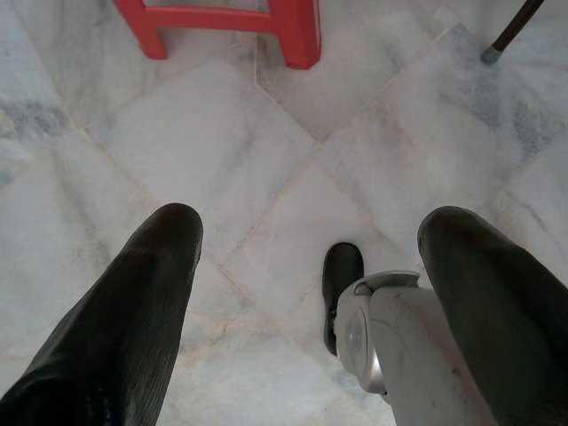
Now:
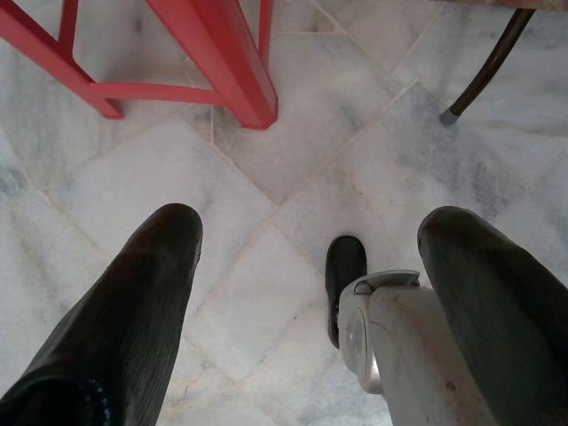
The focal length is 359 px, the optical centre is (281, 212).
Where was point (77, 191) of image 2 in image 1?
[119, 129]
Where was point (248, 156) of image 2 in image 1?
[290, 95]
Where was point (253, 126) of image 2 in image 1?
[297, 65]
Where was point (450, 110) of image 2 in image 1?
[493, 47]
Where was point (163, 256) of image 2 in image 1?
on the gripper
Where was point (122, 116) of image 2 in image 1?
[165, 57]
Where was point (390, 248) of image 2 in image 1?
[433, 184]
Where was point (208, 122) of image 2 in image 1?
[251, 62]
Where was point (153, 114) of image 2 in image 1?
[196, 54]
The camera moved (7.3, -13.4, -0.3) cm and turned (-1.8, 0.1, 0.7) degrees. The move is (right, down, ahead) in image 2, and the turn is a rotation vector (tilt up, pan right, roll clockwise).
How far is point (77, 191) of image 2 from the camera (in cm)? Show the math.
Same point in image 1: (119, 129)
Lens distortion: small
With the camera's turn undone = (119, 129) rotated by (1.8, -0.1, -0.7) degrees = (116, 119)
Shift in y = 119 - 191 = -72 px
Pixels from centre = 119 - 212 = -93 px
Depth = (focal length × move down - pixels from centre × move ahead) / shift = (359 × (-13.4) - (-93) × (-0.3)) / (-72) = (-4810.6 - 27.9) / (-72) = -4838.5 / (-72) = 67.2 cm
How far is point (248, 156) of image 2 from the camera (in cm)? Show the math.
Same point in image 1: (290, 95)
Lens distortion: small
With the camera's turn undone = (290, 95) rotated by (1.8, -0.1, -0.7) degrees = (288, 82)
Shift in y = 82 - 156 = -74 px
Pixels from centre = 82 - 212 = -130 px
Depth = (focal length × move down - pixels from centre × move ahead) / shift = (359 × (-13.4) - (-130) × (-0.3)) / (-74) = (-4810.6 - 39) / (-74) = -4849.6 / (-74) = 65.5 cm
